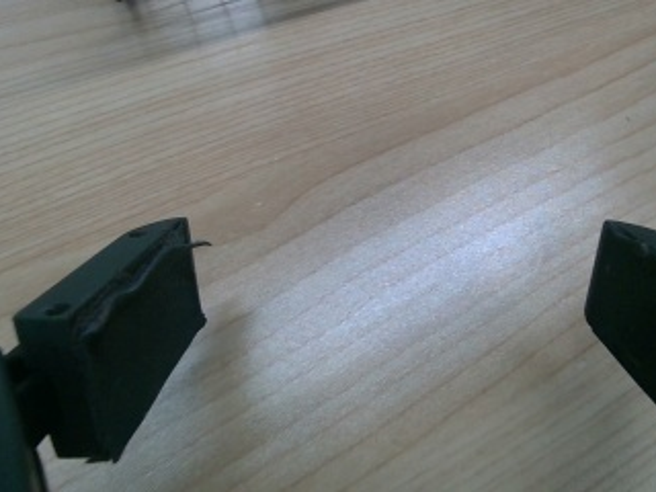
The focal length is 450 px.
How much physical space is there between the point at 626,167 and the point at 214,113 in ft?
0.429

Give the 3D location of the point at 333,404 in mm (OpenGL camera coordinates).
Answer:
(1, -38, -105)

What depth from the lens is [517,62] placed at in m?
0.151

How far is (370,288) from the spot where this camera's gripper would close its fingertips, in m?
0.014

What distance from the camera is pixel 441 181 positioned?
131 millimetres

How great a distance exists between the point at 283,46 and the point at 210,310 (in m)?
0.097

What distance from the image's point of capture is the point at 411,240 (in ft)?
0.403

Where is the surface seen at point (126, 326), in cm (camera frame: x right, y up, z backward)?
(-3.1, -1.2, -7.1)

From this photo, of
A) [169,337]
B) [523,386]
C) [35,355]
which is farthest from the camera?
[523,386]

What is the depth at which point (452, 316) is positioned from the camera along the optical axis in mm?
113

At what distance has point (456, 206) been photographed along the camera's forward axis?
0.127m

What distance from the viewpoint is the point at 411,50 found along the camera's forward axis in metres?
0.155

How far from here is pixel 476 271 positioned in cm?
11.8

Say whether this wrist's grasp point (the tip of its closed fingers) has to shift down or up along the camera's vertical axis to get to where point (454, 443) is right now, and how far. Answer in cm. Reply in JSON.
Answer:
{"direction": "down", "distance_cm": 4.4}

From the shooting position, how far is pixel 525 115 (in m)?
0.141

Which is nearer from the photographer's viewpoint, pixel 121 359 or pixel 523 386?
pixel 121 359

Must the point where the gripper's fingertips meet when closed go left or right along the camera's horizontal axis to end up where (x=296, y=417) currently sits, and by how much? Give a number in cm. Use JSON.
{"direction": "left", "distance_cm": 2.6}

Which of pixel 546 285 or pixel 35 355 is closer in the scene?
pixel 35 355

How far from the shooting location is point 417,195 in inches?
5.08

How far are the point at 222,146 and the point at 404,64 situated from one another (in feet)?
0.224

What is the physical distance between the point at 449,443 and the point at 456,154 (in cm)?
8.2

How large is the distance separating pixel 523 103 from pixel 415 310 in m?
0.082

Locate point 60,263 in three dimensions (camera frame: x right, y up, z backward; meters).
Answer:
(-0.071, -0.005, -0.124)

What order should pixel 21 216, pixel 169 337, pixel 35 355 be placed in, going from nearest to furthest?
pixel 35 355 < pixel 169 337 < pixel 21 216

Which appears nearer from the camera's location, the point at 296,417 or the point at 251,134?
the point at 296,417

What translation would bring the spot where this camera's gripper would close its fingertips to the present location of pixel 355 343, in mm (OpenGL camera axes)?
(-12, -22, -1)

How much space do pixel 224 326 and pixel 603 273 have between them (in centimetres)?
8.7
